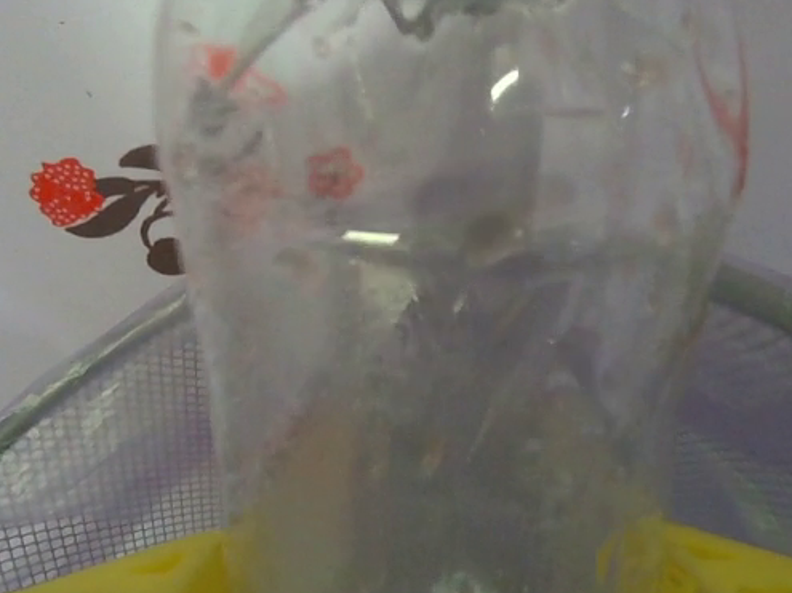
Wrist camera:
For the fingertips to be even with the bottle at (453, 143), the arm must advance 12.5 cm.
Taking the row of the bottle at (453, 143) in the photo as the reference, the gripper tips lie below it.
